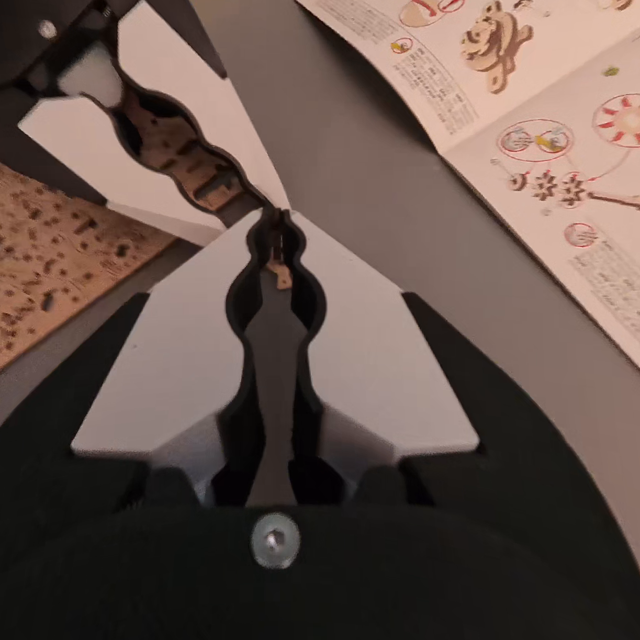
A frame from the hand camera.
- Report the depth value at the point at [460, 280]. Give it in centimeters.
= 15.8
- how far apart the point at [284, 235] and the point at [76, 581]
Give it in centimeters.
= 9.2
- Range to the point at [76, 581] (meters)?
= 0.050
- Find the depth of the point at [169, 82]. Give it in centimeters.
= 14.0
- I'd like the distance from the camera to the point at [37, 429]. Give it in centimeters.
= 6.7
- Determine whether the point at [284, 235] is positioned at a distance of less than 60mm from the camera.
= No
